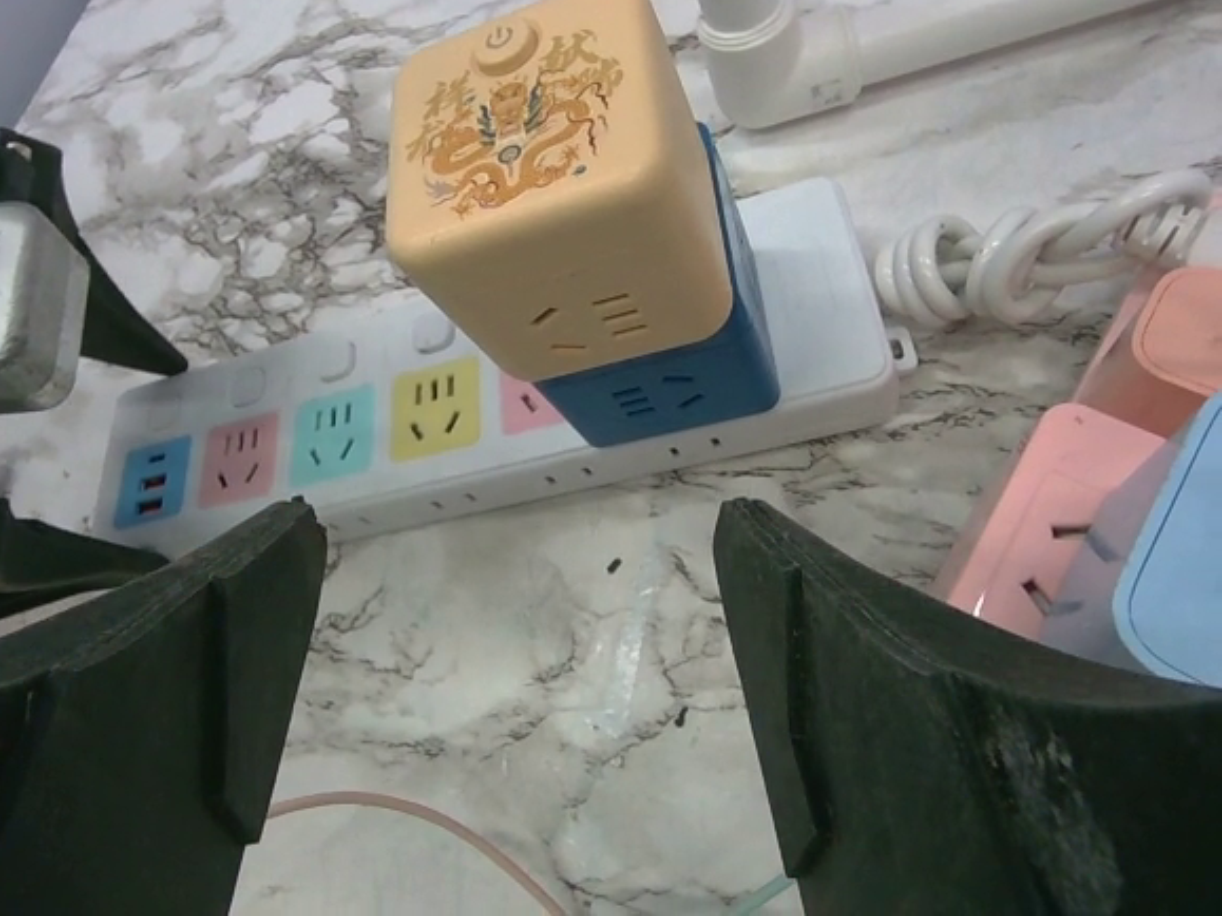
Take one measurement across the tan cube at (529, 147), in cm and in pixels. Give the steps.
True size ≈ 7.4 cm
Edges: (488, 24), (601, 363)
Size in the image = √((601 − 488)² + (363 − 24)²) = 357 px
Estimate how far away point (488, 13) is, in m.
0.415
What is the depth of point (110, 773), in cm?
7.9
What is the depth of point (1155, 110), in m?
0.260
